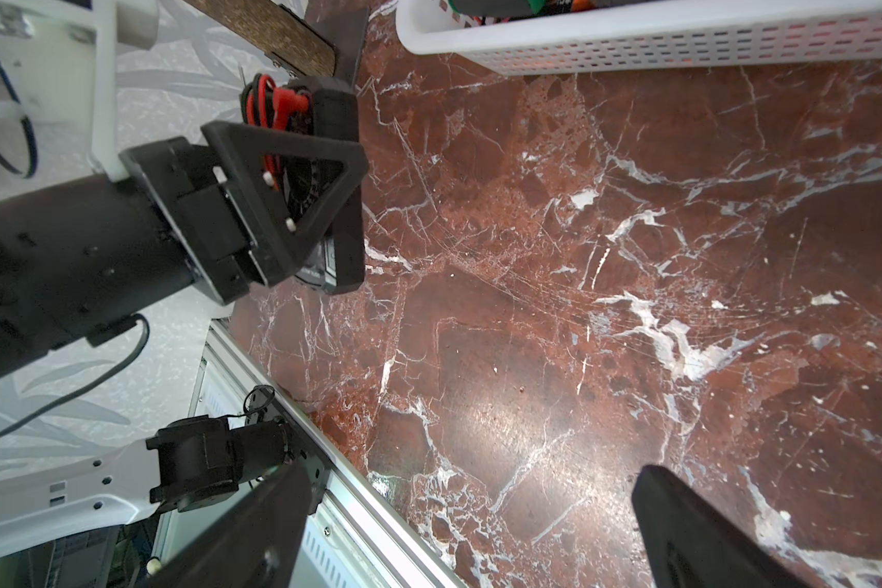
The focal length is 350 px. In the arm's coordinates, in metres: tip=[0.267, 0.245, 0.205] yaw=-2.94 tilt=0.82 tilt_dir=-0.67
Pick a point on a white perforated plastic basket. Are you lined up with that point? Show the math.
White perforated plastic basket: at (866, 13)
Where the gripper would land if it went straight down: (620, 386)
Error right in the picture ≈ 0.113 m
Error up in the picture ≈ 0.149 m
Picture right, in the arm's axes = (cos(yaw), sin(yaw)) = (cos(-2.94), sin(-2.94)) = (-0.980, -0.200)
Picture up, in the arm's axes = (-sin(yaw), cos(yaw)) = (0.200, -0.980)
Move = error right × picture right + error up × picture up = 0.113 × (-0.980, -0.200) + 0.149 × (0.200, -0.980) = (-0.081, -0.169) m
Goal = tip + move = (0.267, 0.245) + (-0.081, -0.169) = (0.186, 0.076) m
Length of the move = √((-0.081)² + (-0.169)²) = 0.187 m
Lined up (within 0.02 m)? 0.187 ≥ 0.02, so no
